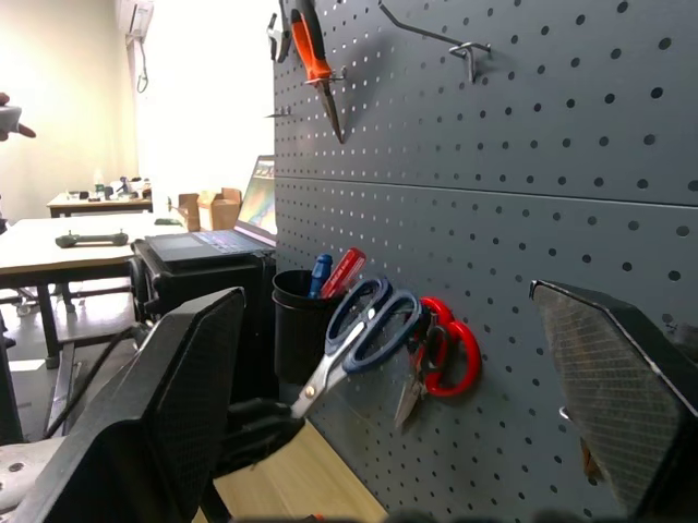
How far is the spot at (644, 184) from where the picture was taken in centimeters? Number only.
22.9
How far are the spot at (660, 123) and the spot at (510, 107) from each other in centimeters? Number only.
9.4
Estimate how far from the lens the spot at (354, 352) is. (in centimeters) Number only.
31.9
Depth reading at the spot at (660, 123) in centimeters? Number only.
21.8
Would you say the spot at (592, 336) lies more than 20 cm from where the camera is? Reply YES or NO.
NO.
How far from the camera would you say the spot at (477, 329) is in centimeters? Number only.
34.2
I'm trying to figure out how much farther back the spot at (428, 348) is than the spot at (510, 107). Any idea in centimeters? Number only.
7.5
